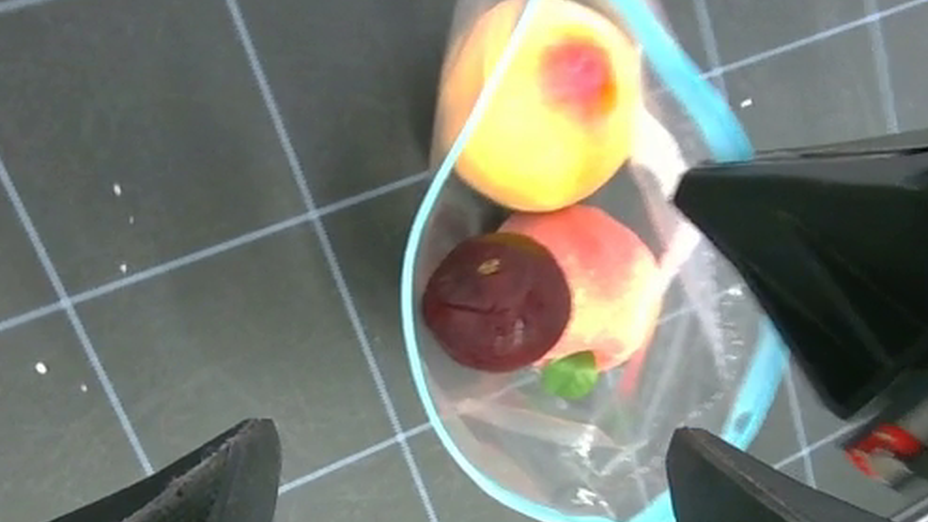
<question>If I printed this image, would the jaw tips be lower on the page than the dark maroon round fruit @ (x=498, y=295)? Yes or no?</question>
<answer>Yes.</answer>
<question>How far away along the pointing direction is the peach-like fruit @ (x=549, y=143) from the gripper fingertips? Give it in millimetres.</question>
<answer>139 millimetres.</answer>
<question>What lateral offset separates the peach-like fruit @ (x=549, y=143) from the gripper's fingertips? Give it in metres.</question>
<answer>0.025 metres right.</answer>
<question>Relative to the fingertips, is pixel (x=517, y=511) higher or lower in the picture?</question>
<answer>Lower.</answer>
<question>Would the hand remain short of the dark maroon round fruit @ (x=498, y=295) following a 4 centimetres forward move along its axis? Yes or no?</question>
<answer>Yes.</answer>
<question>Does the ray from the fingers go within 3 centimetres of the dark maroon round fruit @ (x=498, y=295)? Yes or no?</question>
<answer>No.</answer>
